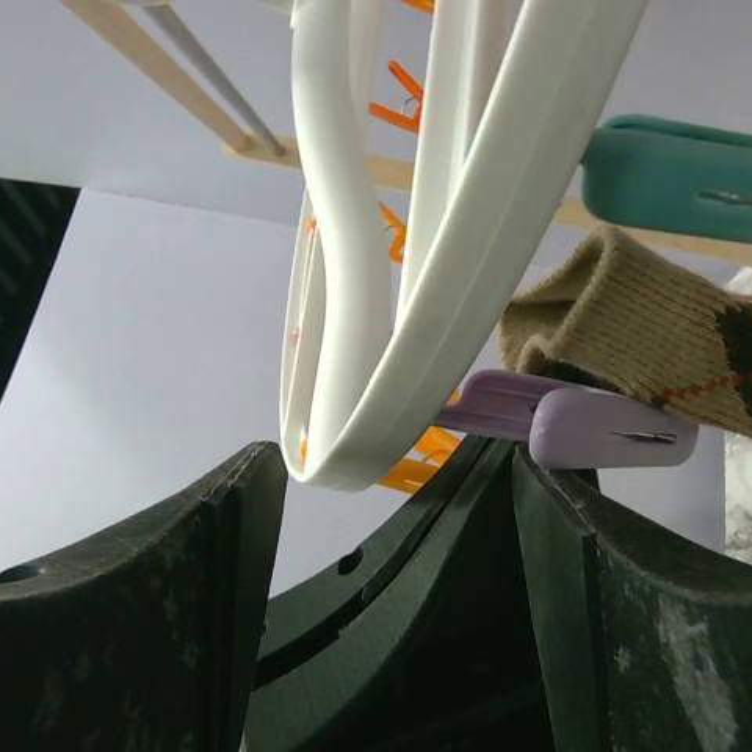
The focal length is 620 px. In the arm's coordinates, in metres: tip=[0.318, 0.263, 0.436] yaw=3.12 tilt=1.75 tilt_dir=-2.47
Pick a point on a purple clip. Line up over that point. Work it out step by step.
Purple clip: pixel (575, 426)
Going straight down, the gripper lands at: (394, 460)
Offset right in the image ≈ 0.017 m
Offset up in the image ≈ -0.019 m (measured in the arm's xy plane; from this camera angle, the point appears above the landing spot)
Image right, in the arm's axes = (cos(yaw), sin(yaw)) = (cos(3.12), sin(3.12)) = (-1.000, 0.022)
Image up, in the arm's axes = (-sin(yaw), cos(yaw)) = (-0.022, -1.000)
Move = offset right × image right + offset up × image up = 0.017 × (-1.000, 0.022) + (-0.019) × (-0.022, -1.000) = (-0.017, 0.019) m
New position = tip + move = (0.318, 0.263) + (-0.017, 0.019) = (0.301, 0.282) m
Length of the move = √((-0.017)² + 0.019²) = 0.025 m
Lined up before moving (within 0.02 m)? 0.025 ≥ 0.02, so no
